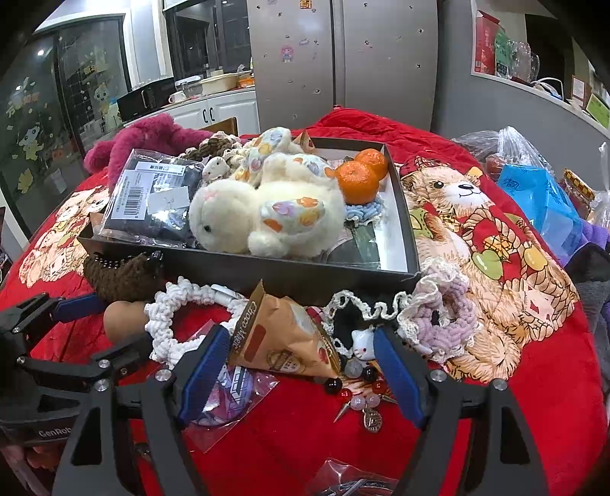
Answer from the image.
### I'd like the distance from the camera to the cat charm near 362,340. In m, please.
Around 0.114 m.

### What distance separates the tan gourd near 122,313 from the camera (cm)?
Roughly 11.8 cm.

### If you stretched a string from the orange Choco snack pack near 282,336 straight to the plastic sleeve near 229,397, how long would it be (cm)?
Close to 4.9 cm.

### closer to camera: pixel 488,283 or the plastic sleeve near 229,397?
Should be the plastic sleeve near 229,397.

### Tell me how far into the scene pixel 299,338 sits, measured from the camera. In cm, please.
Looks like 10.0 cm.

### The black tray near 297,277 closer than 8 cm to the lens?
no

